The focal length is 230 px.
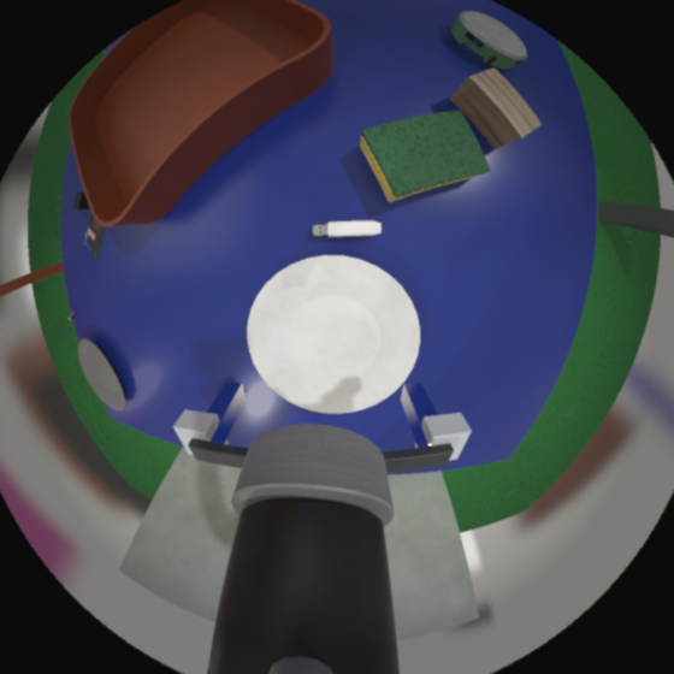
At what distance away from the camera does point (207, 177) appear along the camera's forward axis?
15.1 cm

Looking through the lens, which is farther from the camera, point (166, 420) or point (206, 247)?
point (166, 420)

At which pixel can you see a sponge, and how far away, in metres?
(423,153), 0.119 metres

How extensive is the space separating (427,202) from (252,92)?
164 mm

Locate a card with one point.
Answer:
[98,237]

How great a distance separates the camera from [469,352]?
0.215m

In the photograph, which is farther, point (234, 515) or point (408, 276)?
point (234, 515)

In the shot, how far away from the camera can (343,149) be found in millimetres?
144

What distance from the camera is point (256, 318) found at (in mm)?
192

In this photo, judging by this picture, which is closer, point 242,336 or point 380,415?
point 242,336

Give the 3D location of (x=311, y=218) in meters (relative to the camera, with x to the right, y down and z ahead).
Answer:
(-0.021, -0.096, 0.170)

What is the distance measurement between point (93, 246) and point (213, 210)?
0.219 metres

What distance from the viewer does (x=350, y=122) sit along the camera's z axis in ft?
0.433

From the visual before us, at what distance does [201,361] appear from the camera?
22.9 cm

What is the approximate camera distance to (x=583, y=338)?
1.189 m

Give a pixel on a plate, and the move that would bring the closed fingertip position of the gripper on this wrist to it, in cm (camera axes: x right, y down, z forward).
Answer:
(333, 333), offset (0.8, -4.0, 5.6)

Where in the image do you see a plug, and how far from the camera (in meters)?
(348, 229), 0.163 meters

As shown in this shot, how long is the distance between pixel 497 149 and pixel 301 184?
192 mm

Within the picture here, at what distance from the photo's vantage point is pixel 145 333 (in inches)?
8.56

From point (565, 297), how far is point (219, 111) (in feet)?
1.277

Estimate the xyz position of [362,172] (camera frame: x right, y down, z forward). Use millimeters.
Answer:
(21, -132, 152)
